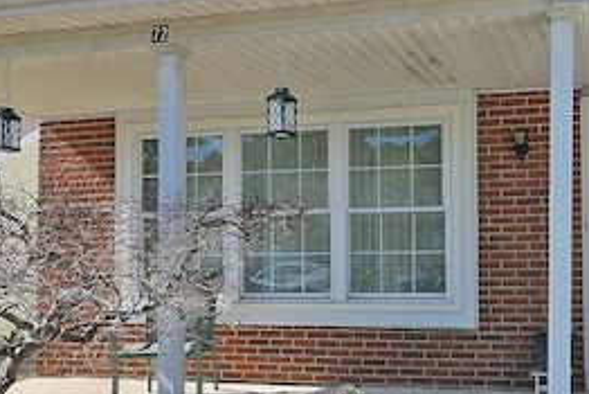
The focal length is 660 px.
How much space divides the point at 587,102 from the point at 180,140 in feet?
10.0

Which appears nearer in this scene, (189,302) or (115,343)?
(189,302)

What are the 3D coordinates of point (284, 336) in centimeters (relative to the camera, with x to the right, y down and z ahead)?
(-5, 125, 605)

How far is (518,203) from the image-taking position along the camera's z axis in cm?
524

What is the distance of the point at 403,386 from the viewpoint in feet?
18.0

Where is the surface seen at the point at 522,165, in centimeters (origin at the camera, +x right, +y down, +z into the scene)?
(190, -27, 525)

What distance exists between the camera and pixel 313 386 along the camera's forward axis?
5832mm

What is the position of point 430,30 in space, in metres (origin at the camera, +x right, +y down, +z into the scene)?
(0.84, -1.01, 3.98)

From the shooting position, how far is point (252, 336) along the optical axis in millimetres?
6204

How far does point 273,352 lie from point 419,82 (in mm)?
2719

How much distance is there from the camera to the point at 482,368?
5245 mm

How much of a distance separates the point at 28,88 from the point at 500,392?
15.2ft

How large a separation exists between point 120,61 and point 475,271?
311cm

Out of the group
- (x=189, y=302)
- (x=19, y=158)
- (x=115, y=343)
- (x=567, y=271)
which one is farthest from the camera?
(x=19, y=158)

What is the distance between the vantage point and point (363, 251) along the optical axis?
5.83 meters

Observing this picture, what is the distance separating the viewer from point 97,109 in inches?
272

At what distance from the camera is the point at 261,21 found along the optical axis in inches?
164

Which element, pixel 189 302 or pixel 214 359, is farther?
pixel 214 359

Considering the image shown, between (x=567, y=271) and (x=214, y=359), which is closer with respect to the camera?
(x=567, y=271)

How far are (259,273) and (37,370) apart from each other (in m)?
2.60

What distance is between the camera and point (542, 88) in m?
5.16

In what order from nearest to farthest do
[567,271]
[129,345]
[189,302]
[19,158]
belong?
[567,271] < [189,302] < [129,345] < [19,158]

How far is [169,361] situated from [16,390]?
273 cm
